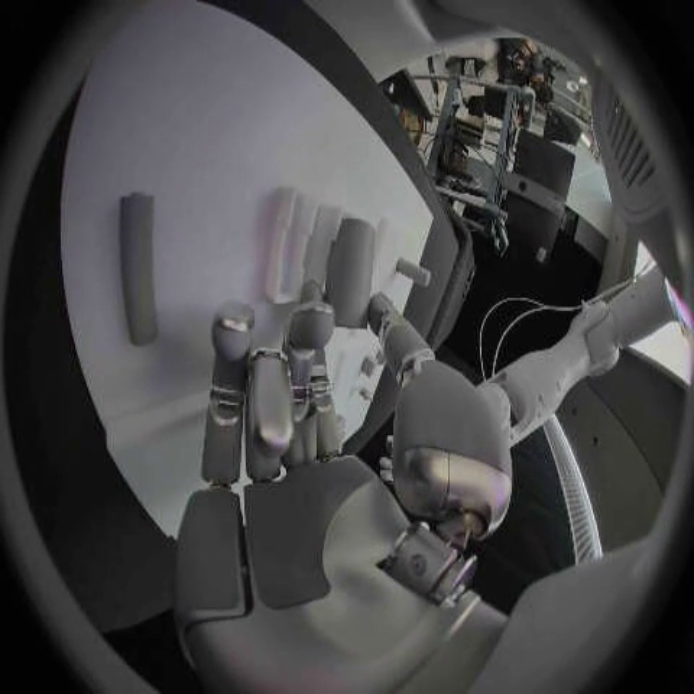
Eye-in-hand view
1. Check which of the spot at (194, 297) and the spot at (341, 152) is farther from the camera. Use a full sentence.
From the camera's viewpoint, the farther of the spot at (194, 297) and the spot at (341, 152) is the spot at (341, 152).
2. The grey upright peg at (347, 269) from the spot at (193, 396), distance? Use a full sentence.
The straight-line distance between the grey upright peg at (347, 269) and the spot at (193, 396) is 12.0 cm.
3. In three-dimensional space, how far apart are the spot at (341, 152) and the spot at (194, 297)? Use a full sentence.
distance from the spot at (341, 152) to the spot at (194, 297) is roughly 11.8 cm
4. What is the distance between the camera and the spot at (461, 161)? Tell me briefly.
The camera depth at the spot at (461, 161) is 79.5 cm.
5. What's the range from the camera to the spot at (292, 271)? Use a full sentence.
Relative to the camera, the spot at (292, 271) sits at a depth of 11.6 cm.
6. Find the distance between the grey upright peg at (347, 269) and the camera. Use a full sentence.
From the viewpoint of this photo, the grey upright peg at (347, 269) is 12.4 cm away.
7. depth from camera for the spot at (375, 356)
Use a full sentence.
The range from the camera to the spot at (375, 356) is 29.7 cm.
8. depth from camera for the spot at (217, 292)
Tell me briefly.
The depth of the spot at (217, 292) is 9.1 cm.
